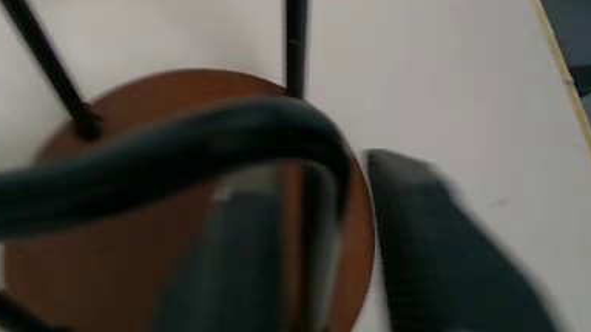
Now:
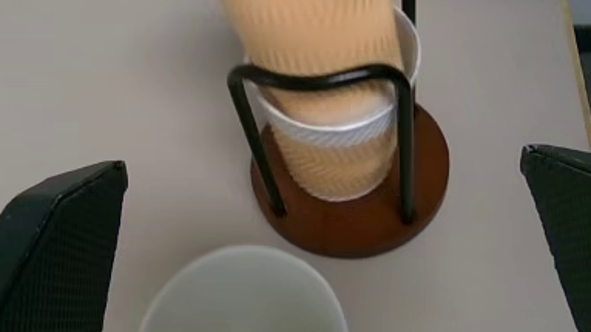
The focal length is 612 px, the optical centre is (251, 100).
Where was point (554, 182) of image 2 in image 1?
on the gripper
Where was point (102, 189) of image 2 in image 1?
on the gripper
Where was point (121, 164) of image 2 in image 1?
on the gripper
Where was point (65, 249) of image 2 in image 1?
on the gripper
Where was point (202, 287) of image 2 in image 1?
out of view
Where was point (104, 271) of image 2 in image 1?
on the gripper
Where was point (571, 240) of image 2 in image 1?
on the gripper
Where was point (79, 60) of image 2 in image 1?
out of view
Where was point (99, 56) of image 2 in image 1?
out of view
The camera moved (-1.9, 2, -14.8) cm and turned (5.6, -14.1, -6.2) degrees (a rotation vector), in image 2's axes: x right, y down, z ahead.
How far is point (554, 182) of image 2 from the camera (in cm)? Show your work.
Match in image 1: it moves with the camera, so can't triangulate
Estimated depth ≈ 9.4 cm
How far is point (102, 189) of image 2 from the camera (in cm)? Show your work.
Match in image 1: it moves with the camera, so can't triangulate
Estimated depth ≈ 9.3 cm
